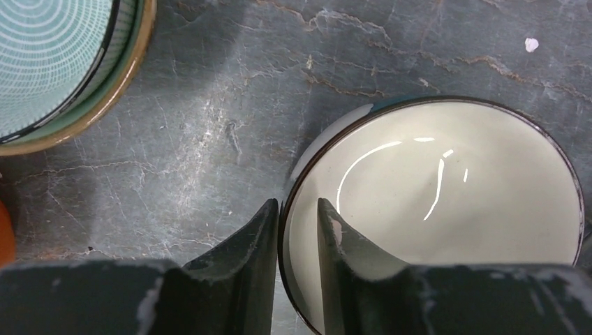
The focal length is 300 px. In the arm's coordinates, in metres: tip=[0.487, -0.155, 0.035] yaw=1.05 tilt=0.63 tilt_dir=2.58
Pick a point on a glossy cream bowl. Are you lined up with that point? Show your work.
Glossy cream bowl: at (446, 210)
Going straight down, the gripper lands at: (296, 206)
Offset right in the picture ~ 0.076 m
Offset up in the picture ~ -0.004 m
Picture right, in the arm's axes = (cos(yaw), sin(yaw)) = (cos(1.05), sin(1.05)) = (0.498, 0.867)
Picture up, in the arm's axes = (-sin(yaw), cos(yaw)) = (-0.867, 0.498)
Move = offset right * picture right + offset up * picture up = 0.076 * (0.498, 0.867) + (-0.004) * (-0.867, 0.498) = (0.041, 0.064) m
New position = tip + move = (0.487, -0.155) + (0.041, 0.064) = (0.528, -0.091) m
Distance to move = sqrt(0.041**2 + 0.064**2) = 0.076 m
Lined up (within 0.02 m)? 0.076 >= 0.02, so no
